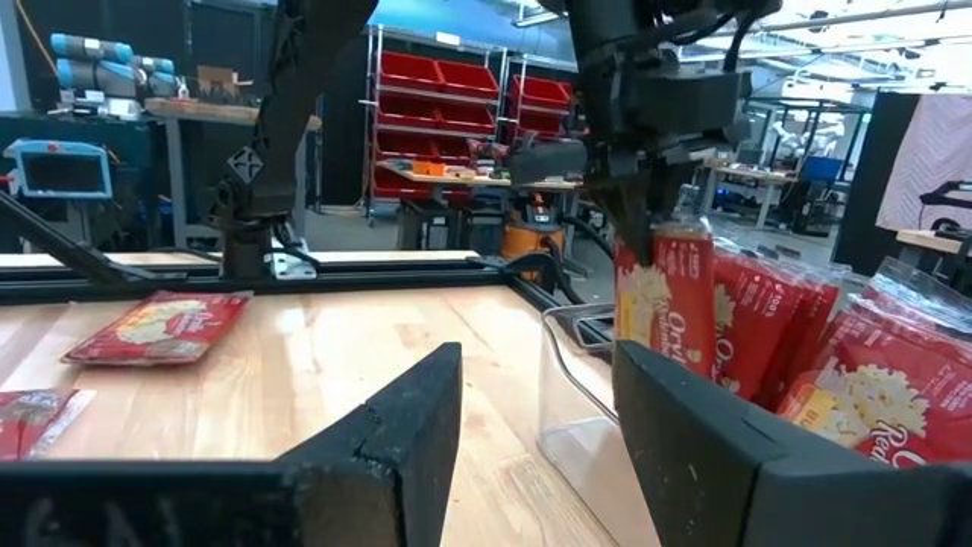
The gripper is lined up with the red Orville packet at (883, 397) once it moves 0.21 m right and 0.10 m down.
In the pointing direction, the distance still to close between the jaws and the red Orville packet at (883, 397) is 0.13 m.
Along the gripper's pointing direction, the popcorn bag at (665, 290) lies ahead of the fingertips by 0.23 m.
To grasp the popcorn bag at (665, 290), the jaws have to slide right.
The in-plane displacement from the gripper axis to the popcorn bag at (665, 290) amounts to 0.12 m right and 0.08 m down.
